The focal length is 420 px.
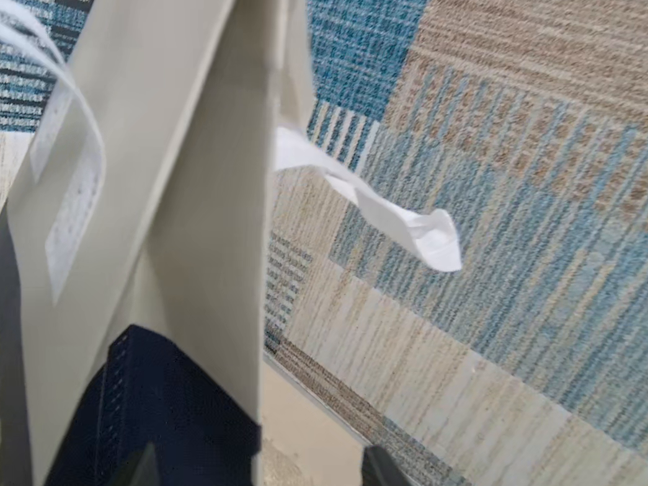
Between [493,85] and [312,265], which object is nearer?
[493,85]

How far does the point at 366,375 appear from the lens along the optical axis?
0.473m

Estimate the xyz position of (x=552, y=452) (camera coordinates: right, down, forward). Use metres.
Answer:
(0.189, 0.165, 0.389)

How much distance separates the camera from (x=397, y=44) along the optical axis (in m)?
0.404

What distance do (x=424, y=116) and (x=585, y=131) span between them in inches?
4.84

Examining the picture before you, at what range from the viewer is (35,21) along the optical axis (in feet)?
1.182

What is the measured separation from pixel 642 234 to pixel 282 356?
367 mm

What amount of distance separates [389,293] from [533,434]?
0.164 metres

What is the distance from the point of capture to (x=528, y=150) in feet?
1.208

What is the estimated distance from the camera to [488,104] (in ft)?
1.236

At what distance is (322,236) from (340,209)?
0.038 meters

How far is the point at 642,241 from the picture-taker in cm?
34.3

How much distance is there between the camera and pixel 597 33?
1.101 ft

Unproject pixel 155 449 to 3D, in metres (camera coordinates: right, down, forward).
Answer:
(-0.038, 0.043, 0.089)

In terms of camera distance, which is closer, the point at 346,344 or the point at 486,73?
the point at 486,73

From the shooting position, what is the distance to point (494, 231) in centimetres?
39.1

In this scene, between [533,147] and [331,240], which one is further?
[331,240]

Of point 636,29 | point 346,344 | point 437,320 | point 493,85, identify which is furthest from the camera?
point 346,344

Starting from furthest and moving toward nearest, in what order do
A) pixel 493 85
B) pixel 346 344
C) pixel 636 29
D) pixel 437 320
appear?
pixel 346 344 > pixel 437 320 > pixel 493 85 > pixel 636 29

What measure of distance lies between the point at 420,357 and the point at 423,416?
5.7 centimetres

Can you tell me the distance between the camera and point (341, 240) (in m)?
0.465

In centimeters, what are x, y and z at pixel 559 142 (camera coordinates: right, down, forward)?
(18.1, -7.5, 35.8)

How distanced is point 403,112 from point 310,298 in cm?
21.8
